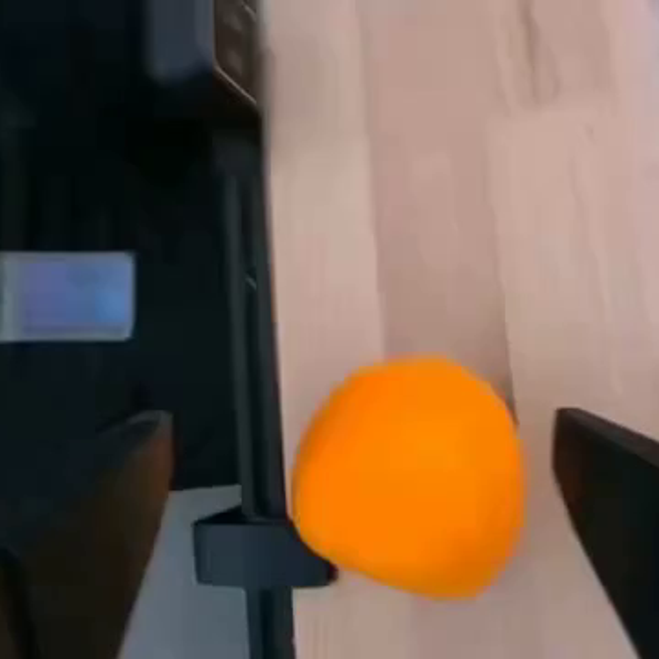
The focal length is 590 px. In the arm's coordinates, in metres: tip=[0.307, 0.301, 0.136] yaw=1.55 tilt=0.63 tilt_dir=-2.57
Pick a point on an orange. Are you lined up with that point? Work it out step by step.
Orange: at (410, 480)
Going straight down, the gripper lands at: (433, 431)
Offset right in the image ≈ -0.008 m
Offset up in the image ≈ -0.015 m
Image right, in the arm's axes = (cos(yaw), sin(yaw)) = (cos(1.55), sin(1.55)) = (0.021, 1.000)
Image up, in the arm's axes = (-sin(yaw), cos(yaw)) = (-1.000, 0.021)
Move = offset right × image right + offset up × image up = -0.008 × (0.021, 1.000) + (-0.015) × (-1.000, 0.021) = (0.015, -0.008) m
Target = tip + move = (0.307, 0.301) + (0.015, -0.008) = (0.322, 0.293) m
Distance to move = √(0.015² + (-0.008)²) = 0.017 m
Lined up (within 0.02 m)? 0.017 < 0.02, so yes
